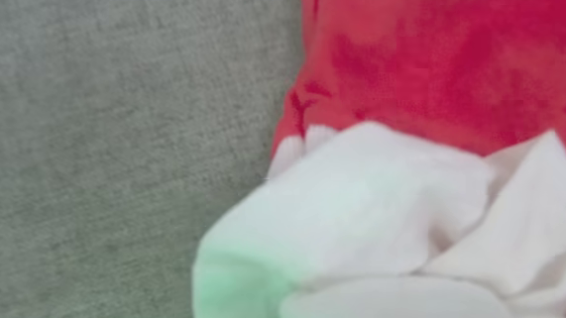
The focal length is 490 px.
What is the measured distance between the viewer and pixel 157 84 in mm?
141

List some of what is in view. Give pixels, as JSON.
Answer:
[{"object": "sleeve", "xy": [405, 274]}]

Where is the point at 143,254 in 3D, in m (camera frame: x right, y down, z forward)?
(-0.034, 0.024, 0.125)

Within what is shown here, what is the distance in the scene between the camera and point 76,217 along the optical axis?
0.129 metres

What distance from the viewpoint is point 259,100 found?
0.139m

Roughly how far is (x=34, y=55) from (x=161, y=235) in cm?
6.2

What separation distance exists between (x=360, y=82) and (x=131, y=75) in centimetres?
6.3

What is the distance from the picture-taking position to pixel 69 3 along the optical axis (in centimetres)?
15.2

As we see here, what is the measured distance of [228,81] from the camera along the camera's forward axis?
0.141m

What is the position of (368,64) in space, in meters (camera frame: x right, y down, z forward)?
(0.020, -0.022, 0.119)

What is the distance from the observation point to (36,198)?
13.2 cm

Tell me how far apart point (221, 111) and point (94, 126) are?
0.033 m

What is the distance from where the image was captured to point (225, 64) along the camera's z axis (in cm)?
14.3

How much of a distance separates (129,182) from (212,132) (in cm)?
2.5

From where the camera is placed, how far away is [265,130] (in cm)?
13.5
